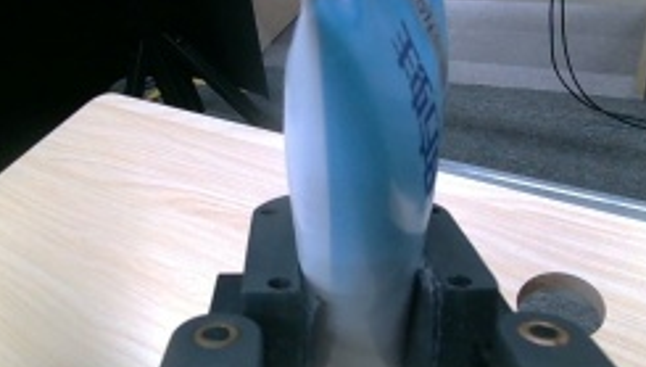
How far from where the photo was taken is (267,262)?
8.3 cm

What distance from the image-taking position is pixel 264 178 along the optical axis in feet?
1.65

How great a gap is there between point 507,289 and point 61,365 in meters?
0.32

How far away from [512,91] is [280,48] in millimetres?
852

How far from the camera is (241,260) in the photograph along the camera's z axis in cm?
43.8

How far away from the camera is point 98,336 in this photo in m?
0.41

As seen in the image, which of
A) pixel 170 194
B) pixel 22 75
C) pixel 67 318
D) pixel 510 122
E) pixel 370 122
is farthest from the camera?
pixel 510 122

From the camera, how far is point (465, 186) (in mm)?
443

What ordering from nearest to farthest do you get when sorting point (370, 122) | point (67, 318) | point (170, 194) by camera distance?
point (370, 122) < point (67, 318) < point (170, 194)

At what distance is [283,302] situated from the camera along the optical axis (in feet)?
0.25

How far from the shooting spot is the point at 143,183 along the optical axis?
0.54m

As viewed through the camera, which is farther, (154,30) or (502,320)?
(154,30)

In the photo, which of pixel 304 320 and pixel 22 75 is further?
pixel 22 75

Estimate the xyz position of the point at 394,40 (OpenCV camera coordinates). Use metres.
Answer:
(0.008, -0.016, 0.067)

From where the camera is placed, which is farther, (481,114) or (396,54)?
(481,114)

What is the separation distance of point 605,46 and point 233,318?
1.71m

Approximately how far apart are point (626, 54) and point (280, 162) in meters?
1.35

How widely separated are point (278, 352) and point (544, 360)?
1.32 inches

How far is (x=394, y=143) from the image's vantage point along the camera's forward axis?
0.07 meters

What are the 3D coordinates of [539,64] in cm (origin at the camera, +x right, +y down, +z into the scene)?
(58.6, -32.2, 160.2)

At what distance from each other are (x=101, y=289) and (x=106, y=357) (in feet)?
0.22

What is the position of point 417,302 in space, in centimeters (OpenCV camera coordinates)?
(1.3, 1.7, 8.2)

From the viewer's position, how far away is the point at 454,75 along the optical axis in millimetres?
1664
